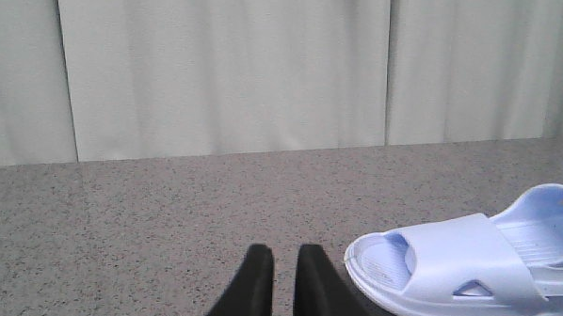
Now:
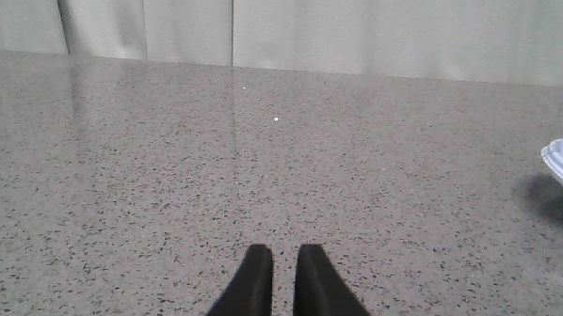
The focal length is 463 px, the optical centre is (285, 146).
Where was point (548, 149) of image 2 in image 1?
[348, 253]
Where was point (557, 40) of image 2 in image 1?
[371, 109]
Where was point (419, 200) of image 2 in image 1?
hidden
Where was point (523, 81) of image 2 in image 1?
[350, 143]
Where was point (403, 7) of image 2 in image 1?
[239, 92]
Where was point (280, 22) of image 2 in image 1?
[122, 115]
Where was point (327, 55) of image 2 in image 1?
[175, 141]
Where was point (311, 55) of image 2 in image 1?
[159, 142]
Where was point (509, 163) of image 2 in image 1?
[331, 250]
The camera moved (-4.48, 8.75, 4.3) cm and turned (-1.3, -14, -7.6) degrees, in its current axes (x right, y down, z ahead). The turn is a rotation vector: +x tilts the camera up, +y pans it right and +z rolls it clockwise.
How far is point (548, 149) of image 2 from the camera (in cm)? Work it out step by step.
Match in image 1: (348, 253)
Lens distortion: small
Corrected for the turn = (348, 253) rotated by (1.3, 14, 7.6) degrees = (453, 264)
Disparity in y = 264 − 149 = 115 px
Pixels from centre = 264 − 146 = 118 px
Depth = (focal length × move down − pixels from centre × move ahead) ÷ disparity = (463 × 8.75 − 118 × 4.3) ÷ 115 = (4051.25 − 507.4) ÷ 115 = 3543.85 ÷ 115 = 30.8 cm
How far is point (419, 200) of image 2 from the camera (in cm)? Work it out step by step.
Match in image 1: hidden, so can't triangulate
Depth ≈ 32.0 cm
